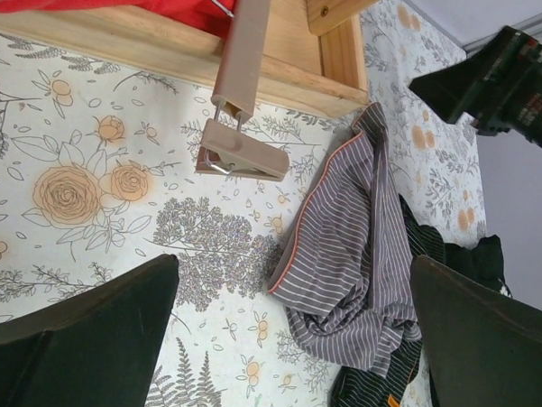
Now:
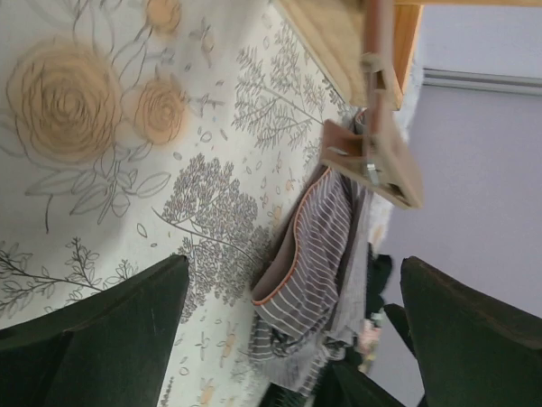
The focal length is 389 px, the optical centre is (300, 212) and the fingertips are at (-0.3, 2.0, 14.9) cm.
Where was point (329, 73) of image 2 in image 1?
[289, 106]
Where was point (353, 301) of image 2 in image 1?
[399, 280]
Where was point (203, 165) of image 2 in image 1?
[178, 204]
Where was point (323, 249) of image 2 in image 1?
[338, 240]
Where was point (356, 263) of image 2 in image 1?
[384, 243]
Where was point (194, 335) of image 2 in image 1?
[217, 321]
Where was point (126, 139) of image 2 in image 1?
[109, 203]
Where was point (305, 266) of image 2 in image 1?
[311, 256]
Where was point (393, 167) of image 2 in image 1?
[235, 156]
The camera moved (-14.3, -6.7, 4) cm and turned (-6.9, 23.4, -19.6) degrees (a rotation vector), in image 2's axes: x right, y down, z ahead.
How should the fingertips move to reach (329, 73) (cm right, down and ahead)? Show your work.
Same point in image 1: (289, 106)
Lens distortion: small
With the camera's turn undone = (289, 106) rotated by (6.9, -23.4, 19.6) degrees = (170, 16)
Shift in x = 170 - 329 = -159 px
Pixels from centre = 170 - 300 = -130 px
Depth = (focal length × move right - pixels from centre × move ahead) / shift = (389 × (-14.3) - (-130) × 4) / (-159) = (-5562.7 - (-520)) / (-159) = -5042.7 / (-159) = 31.7 cm
Right of the camera = (x - centre x) × depth / focal length = (329 - 300) × 31.7 / 389 = 2.4 cm
Down from the camera = (y - centre y) × depth / focal length = (73 - 212) × 31.7 / 389 = -11.3 cm
Offset = (right, down, depth) - fingertips = (2.4, -11.3, 31.7) - (-0.3, 2.0, 14.9) = (2.7, -13.3, 16.8) cm
Between the fingers? no
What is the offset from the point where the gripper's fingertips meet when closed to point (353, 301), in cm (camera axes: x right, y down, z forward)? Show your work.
Same point in image 1: (399, 280)
Lens distortion: small
With the camera's turn undone = (399, 280) rotated by (6.9, -23.4, 19.6) degrees = (220, 234)
Shift in x = 220 - 353 = -133 px
Pixels from centre = 220 - 300 = -80 px
Depth = (focal length × move right - pixels from centre × move ahead) / shift = (389 × (-14.3) - (-80) × 4) / (-133) = (-5562.7 - (-320)) / (-133) = -5242.7 / (-133) = 39.4 cm
Right of the camera = (x - centre x) × depth / focal length = (353 - 300) × 39.4 / 389 = 5.4 cm
Down from the camera = (y - centre y) × depth / focal length = (301 - 212) × 39.4 / 389 = 9.0 cm
Offset = (right, down, depth) - fingertips = (5.4, 9.0, 39.4) - (-0.3, 2.0, 14.9) = (5.7, 7.0, 24.5) cm
Between the fingers? no
